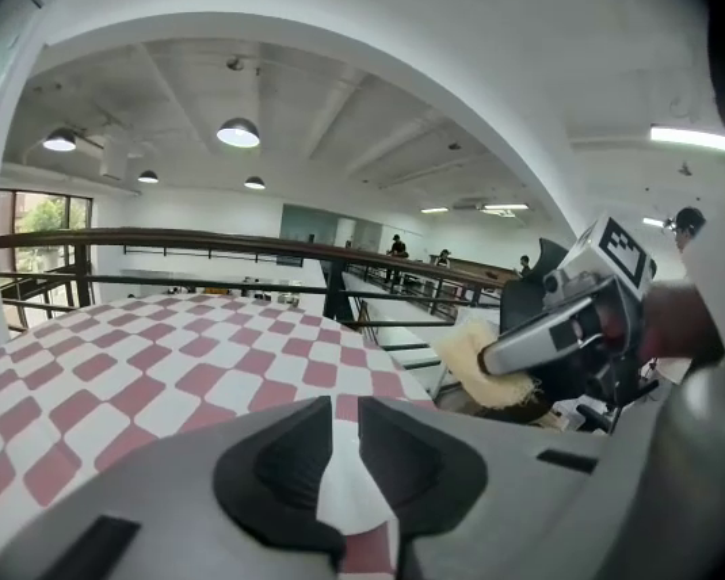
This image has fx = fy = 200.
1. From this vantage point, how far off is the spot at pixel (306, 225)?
612 cm
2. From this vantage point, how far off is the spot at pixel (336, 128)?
386 cm
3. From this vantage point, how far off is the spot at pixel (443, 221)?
693 cm
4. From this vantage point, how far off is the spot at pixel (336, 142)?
449 cm
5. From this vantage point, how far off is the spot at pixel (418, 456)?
7 cm
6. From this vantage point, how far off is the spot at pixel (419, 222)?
748 cm
